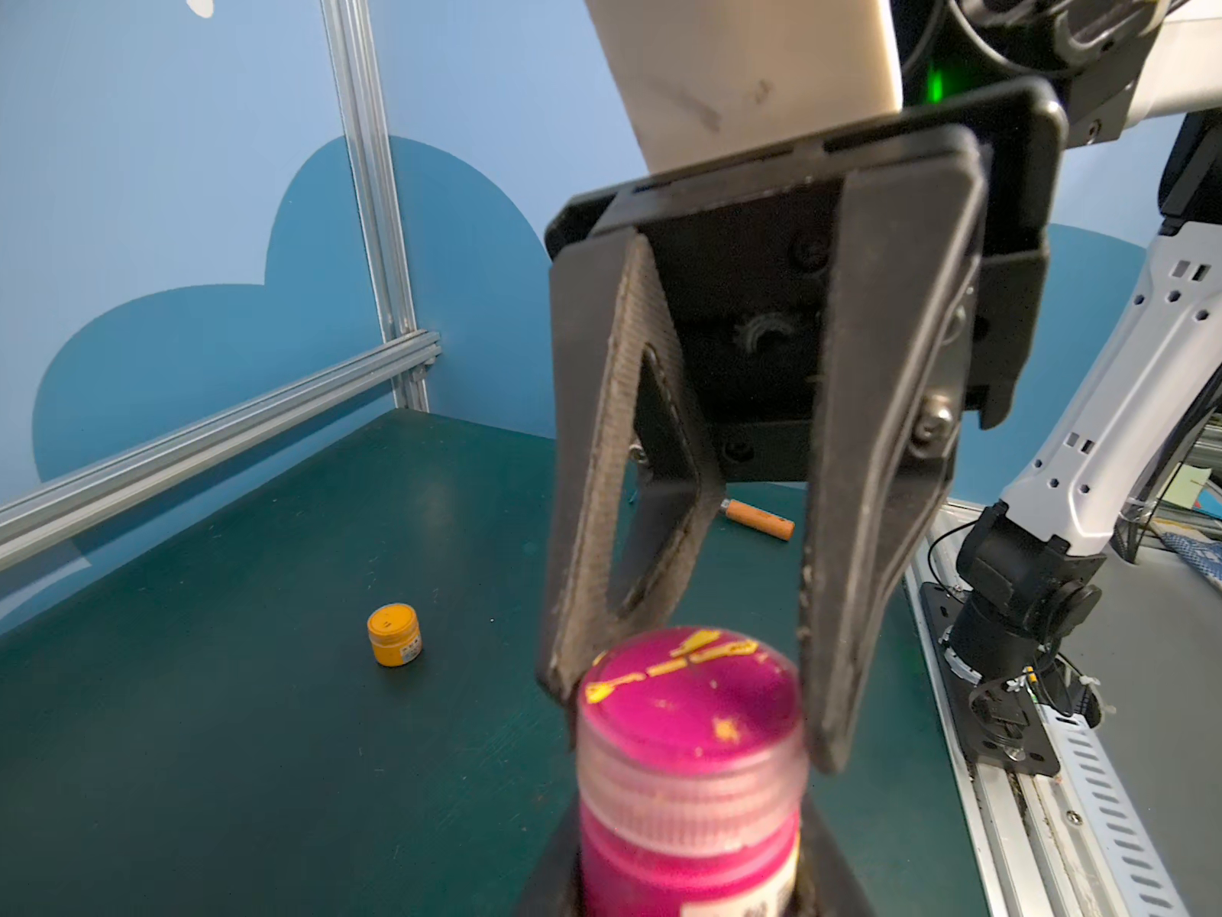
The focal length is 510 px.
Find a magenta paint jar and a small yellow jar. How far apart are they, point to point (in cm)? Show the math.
Magenta paint jar: at (689, 730), depth ~ 6.4 cm
Small yellow jar: at (394, 632), depth ~ 37.8 cm
Gap across the image ~ 22.2 cm
Depth gap = 37.8 - 6.4 = 31.4 cm
Straight-line distance = sqrt(gap across the image**2 + depth gap**2) = sqrt(22.2**2 + 31.4**2) = 38.5 cm
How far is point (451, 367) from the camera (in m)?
0.730
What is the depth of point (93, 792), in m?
0.295
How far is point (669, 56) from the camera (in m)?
0.096
